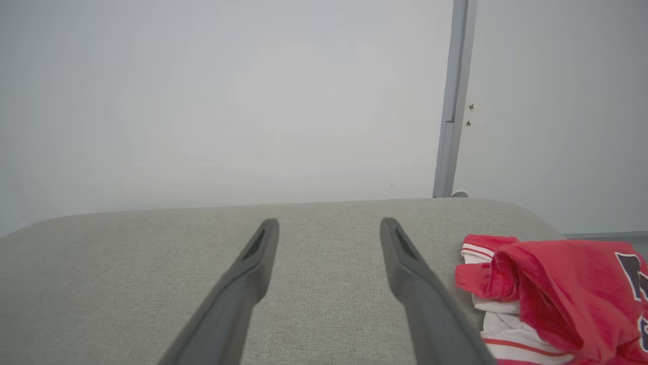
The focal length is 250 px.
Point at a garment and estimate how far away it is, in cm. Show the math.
Location: (577, 280)
Endpoints: (550, 344), (555, 240)
Span in the image = sqrt((555 - 550)**2 + (344 - 240)**2) = 104 px
True span ~ 7.9 cm
Depth = focal length * true span / span in the image = 250 * 7.9 / 104 = 19.0 cm
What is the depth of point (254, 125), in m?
0.585
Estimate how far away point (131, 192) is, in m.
0.674
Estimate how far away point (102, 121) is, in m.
0.593
